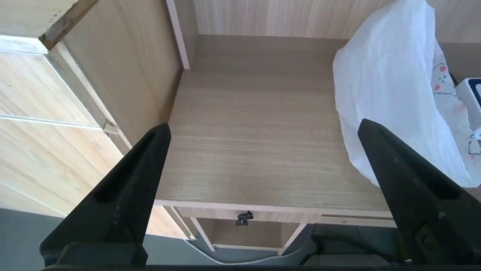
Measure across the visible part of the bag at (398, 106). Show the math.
Real size: about 22.3 cm
Opposite edges: (341, 126), (454, 87)
Apparent size = sqrt((454 - 341)^2 + (126 - 87)^2) = 120 px
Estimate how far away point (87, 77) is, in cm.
29.2
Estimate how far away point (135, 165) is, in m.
0.098
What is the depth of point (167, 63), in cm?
50.6
